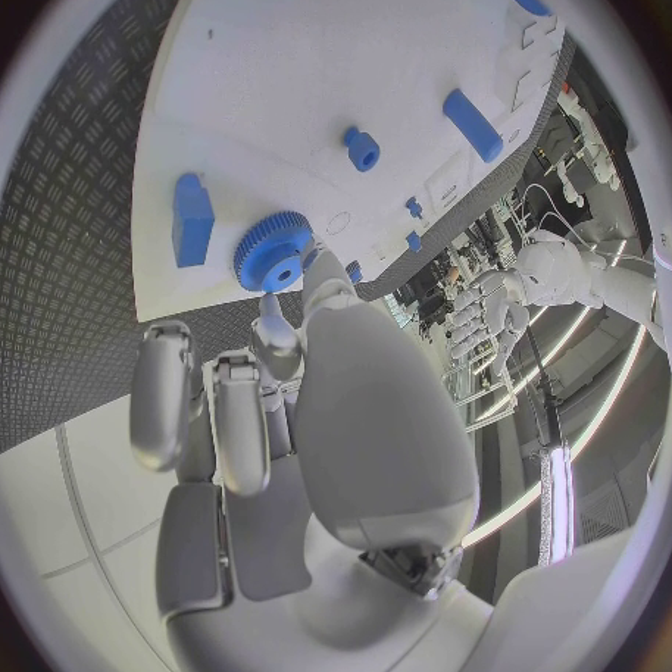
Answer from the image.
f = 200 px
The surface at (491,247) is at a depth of 665 mm.
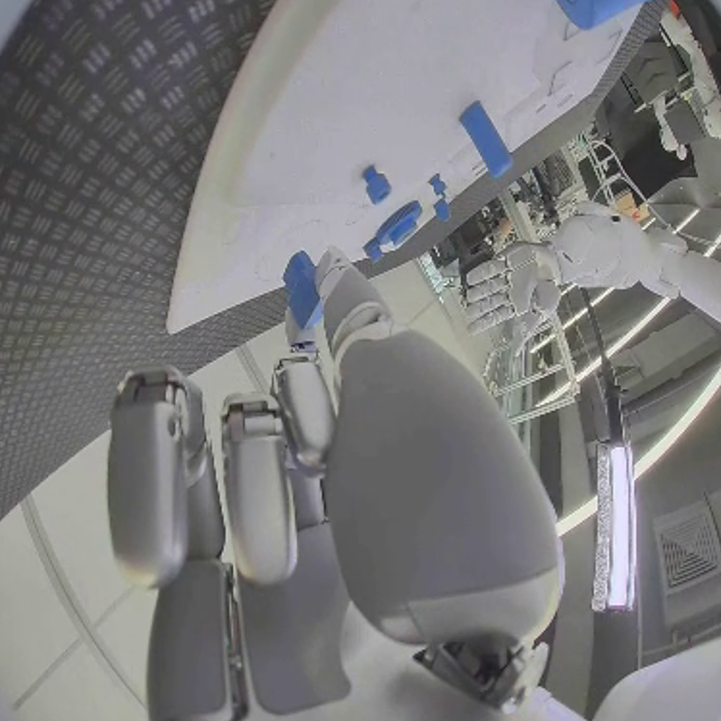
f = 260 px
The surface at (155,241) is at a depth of 94 mm.
